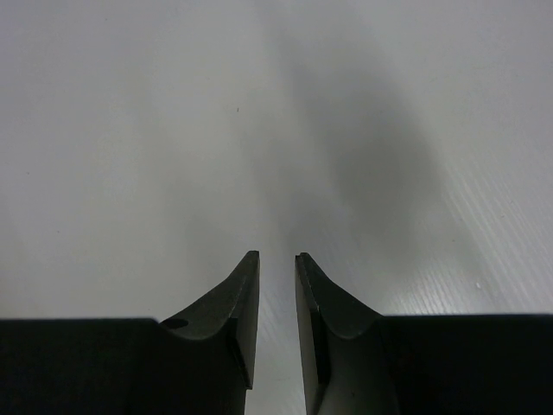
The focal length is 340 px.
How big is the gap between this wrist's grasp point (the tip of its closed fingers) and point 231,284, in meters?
0.046

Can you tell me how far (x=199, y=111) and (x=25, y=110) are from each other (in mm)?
163

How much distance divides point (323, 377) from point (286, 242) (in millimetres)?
149

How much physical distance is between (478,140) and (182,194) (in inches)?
7.61

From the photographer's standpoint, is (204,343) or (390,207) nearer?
(204,343)

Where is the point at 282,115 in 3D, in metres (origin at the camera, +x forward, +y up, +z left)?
(0.223, 0.063, 0.000)

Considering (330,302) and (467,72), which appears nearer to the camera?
(330,302)

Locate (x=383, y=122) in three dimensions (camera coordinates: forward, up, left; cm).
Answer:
(20.7, 5.4, -6.1)

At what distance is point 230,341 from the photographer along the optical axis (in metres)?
0.080

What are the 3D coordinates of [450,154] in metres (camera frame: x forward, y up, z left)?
(0.197, 0.033, -0.098)

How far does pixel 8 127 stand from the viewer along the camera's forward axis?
288 mm

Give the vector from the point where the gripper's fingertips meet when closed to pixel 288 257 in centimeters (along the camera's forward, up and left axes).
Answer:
(7.6, -0.8, -0.6)

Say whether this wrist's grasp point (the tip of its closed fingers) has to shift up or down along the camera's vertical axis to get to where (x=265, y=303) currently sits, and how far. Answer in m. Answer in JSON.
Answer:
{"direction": "down", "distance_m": 0.041}

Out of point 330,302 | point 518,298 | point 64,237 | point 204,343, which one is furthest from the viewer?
point 64,237

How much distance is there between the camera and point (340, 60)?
21.2 centimetres

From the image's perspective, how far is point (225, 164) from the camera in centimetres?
23.5

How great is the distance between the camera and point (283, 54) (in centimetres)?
22.2

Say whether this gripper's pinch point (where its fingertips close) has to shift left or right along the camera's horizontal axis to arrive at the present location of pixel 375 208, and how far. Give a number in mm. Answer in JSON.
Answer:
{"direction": "right", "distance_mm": 60}

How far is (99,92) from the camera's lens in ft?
0.858

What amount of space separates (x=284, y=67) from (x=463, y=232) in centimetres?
15.1

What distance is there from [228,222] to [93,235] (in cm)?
11.7

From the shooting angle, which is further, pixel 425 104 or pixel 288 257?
pixel 288 257

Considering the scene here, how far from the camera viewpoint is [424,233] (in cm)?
20.2

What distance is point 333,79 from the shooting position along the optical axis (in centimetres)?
21.4

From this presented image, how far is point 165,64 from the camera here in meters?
0.245

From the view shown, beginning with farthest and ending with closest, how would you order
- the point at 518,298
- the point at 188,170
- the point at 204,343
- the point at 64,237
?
the point at 64,237
the point at 188,170
the point at 518,298
the point at 204,343

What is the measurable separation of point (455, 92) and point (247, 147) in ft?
0.432
